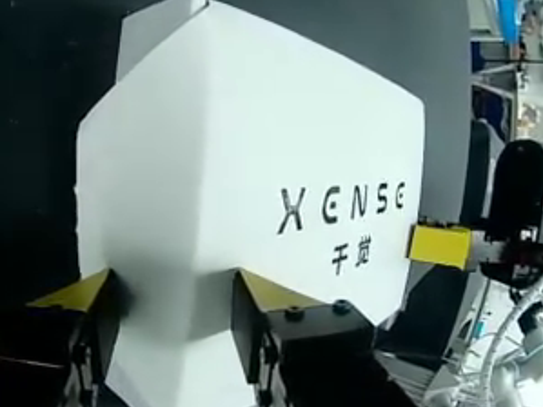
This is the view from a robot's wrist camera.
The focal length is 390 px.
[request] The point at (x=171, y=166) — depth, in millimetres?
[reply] Around 102 mm
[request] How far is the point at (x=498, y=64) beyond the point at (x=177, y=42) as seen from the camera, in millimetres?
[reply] Around 3187 mm
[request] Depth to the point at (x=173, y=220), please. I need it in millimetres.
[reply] Around 105 mm
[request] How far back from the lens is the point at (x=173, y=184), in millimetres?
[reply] Around 103 mm
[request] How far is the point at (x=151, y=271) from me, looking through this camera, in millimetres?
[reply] Around 109 mm
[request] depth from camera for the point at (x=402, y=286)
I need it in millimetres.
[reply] Around 273 mm
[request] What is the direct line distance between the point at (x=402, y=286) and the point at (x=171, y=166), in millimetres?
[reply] Around 226 mm
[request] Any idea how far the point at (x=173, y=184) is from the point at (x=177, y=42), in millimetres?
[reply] Around 39 mm
